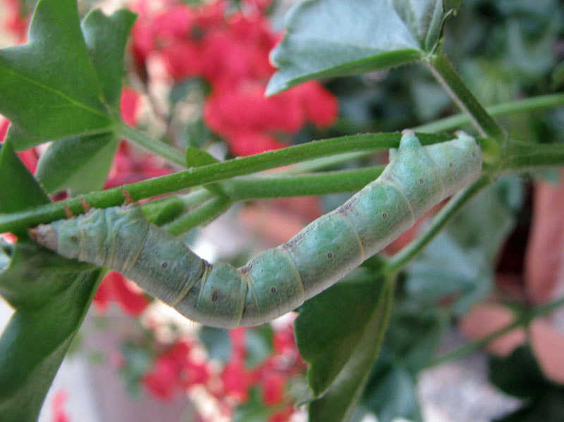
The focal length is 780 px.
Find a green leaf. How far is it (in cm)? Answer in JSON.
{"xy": [98, 148], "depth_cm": 7.2}
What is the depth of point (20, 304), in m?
0.057
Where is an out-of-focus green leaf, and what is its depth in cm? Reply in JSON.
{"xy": [448, 275], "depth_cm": 12.8}
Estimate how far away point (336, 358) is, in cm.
6.9
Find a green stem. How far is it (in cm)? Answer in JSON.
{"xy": [300, 184], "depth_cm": 6.5}
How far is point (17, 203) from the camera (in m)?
0.057
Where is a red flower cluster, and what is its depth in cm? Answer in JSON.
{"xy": [175, 371], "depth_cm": 15.1}
